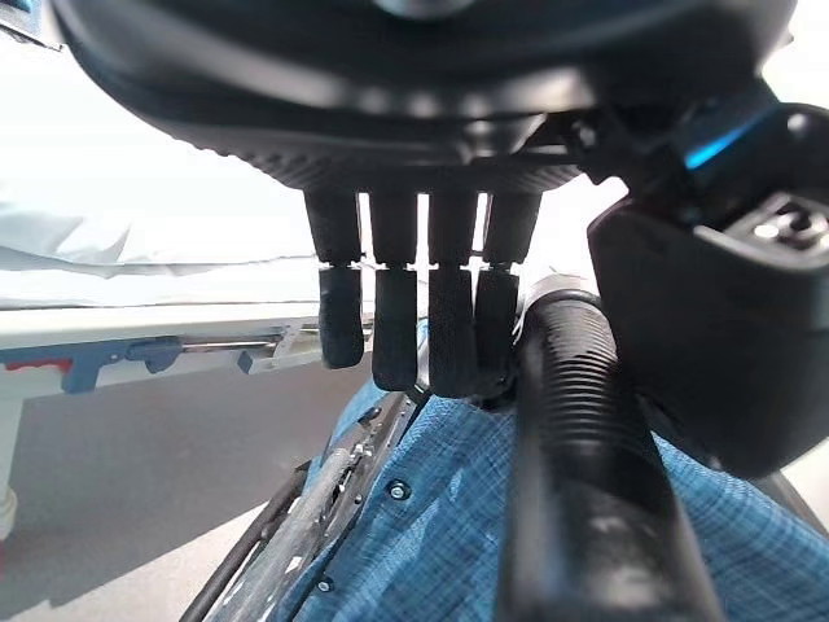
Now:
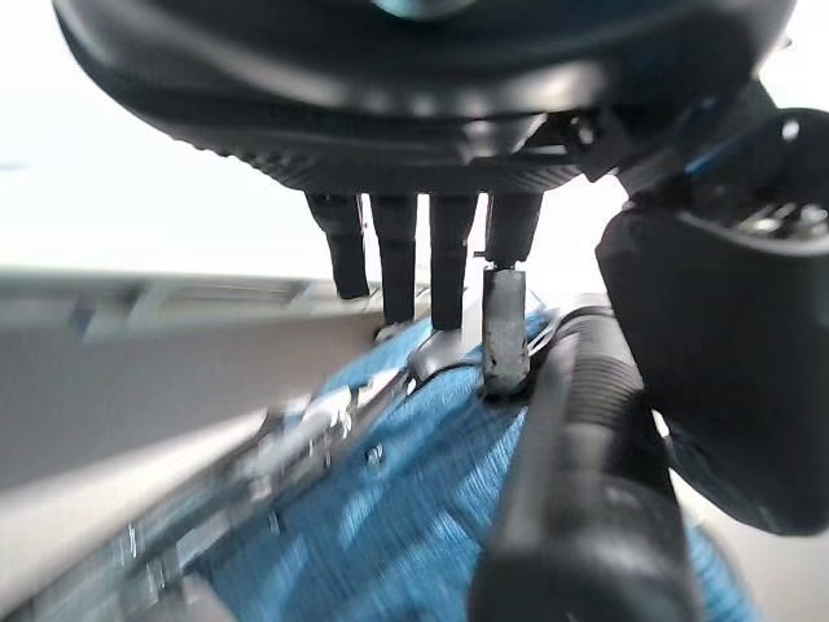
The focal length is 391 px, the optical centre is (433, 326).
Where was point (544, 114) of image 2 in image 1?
on the gripper
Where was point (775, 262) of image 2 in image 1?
on the gripper
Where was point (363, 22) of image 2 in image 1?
on the gripper
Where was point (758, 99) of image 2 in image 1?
on the gripper
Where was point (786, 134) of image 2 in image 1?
on the gripper
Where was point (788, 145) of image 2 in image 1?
on the gripper
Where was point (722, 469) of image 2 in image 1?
on the gripper
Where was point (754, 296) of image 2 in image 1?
on the gripper
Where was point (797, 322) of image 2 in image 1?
on the gripper
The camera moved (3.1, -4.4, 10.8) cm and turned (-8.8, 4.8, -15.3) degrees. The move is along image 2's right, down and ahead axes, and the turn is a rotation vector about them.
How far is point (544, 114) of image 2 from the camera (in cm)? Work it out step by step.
Match in image 1: it moves with the camera, so can't triangulate
Depth by eye ≈ 5.5 cm
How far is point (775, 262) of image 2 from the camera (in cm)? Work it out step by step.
Match in image 1: it moves with the camera, so can't triangulate
Depth by eye ≈ 5.4 cm
